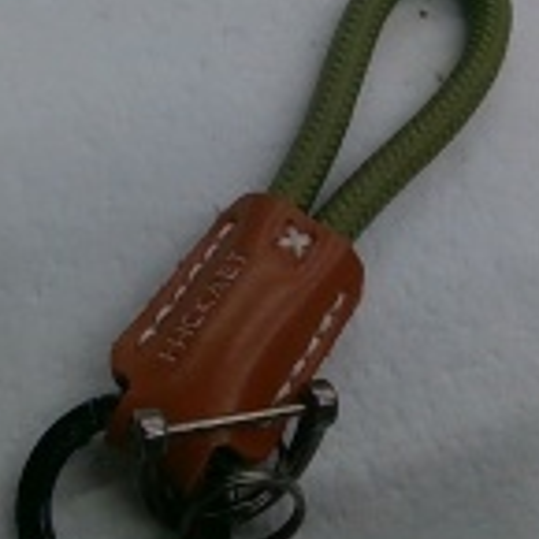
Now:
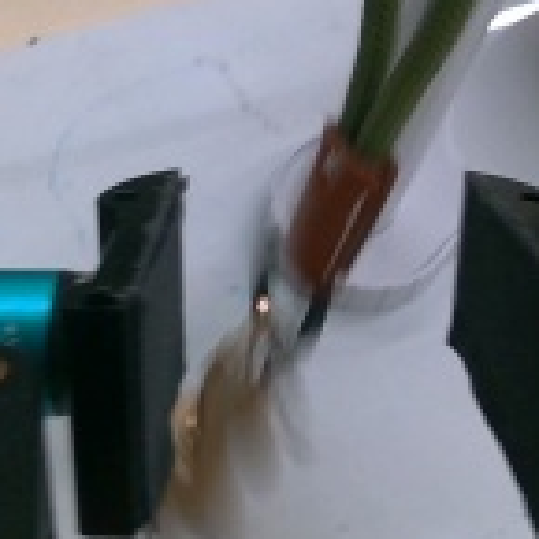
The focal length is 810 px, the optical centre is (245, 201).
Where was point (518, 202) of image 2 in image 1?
on the gripper
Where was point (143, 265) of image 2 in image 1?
on the gripper
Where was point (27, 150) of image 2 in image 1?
out of view
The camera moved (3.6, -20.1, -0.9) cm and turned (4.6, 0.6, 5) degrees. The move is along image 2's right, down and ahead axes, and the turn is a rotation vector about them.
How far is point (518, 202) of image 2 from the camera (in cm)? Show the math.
Match in image 1: it moves with the camera, so can't triangulate
Estimated depth ≈ 9.6 cm
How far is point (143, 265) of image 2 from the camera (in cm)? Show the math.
Match in image 1: it moves with the camera, so can't triangulate
Estimated depth ≈ 8.1 cm
